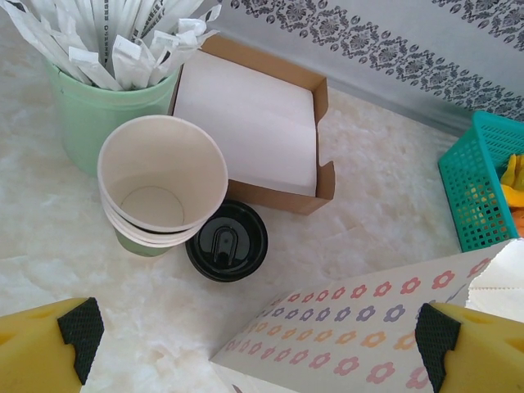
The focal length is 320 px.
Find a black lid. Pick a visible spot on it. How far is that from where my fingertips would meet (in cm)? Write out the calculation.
Where the fingertips would meet: at (259, 316), depth: about 9.4 cm
Black lid: at (228, 249), depth: about 36.4 cm
Ahead = object depth - fingertip depth = 36.4 - 9.4 = 27.0 cm
Right of the fingertips: about -3.3 cm
Down from the fingertips: about 2.2 cm
Straight-line distance = sqrt(ahead^2 + right^2 + down^2) = sqrt(27.0^2 + (-3.3)^2 + 2.2^2) = 27.3 cm
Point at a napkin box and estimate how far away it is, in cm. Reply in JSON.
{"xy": [219, 47], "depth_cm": 44.2}
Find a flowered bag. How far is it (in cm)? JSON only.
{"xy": [341, 337], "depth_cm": 20.0}
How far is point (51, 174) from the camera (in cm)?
34.1
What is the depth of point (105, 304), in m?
0.317
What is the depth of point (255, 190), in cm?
37.5
